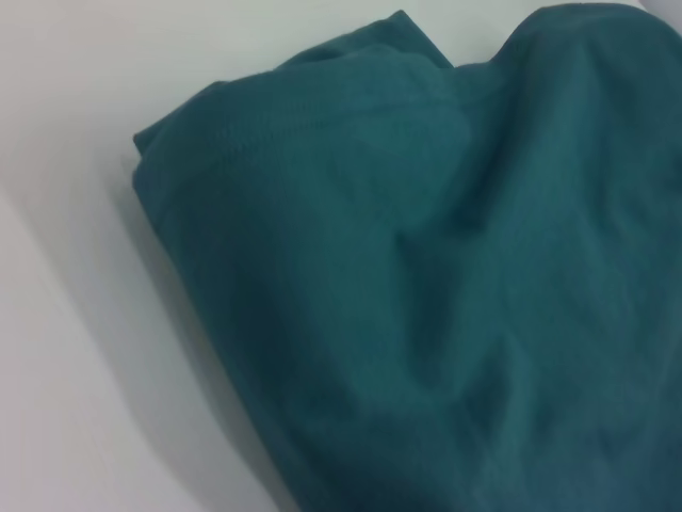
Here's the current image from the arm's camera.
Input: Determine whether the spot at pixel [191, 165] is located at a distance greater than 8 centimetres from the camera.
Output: yes
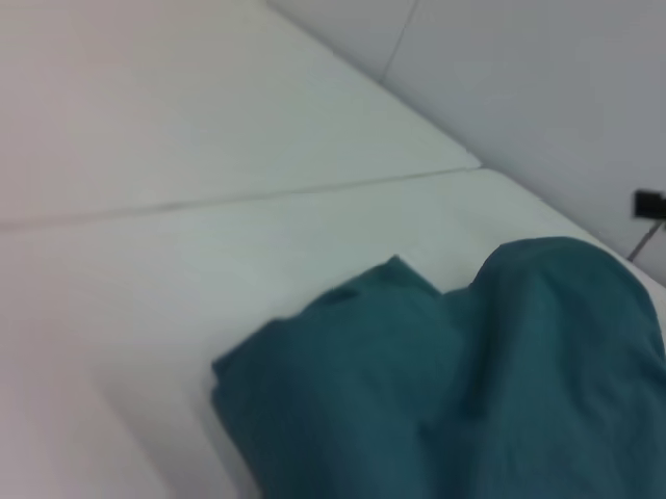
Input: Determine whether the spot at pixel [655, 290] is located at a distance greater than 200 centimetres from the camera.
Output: no
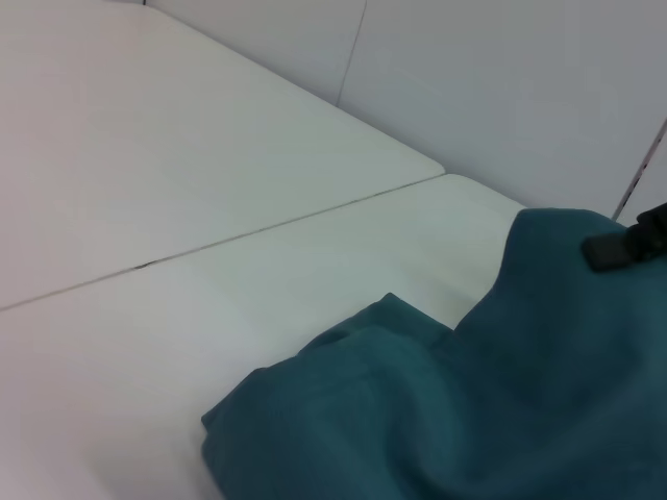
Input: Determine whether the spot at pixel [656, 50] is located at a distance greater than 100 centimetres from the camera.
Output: no
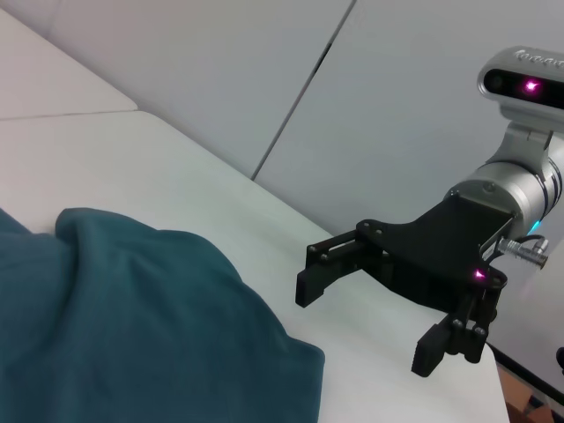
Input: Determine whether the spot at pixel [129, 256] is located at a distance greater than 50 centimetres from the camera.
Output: no
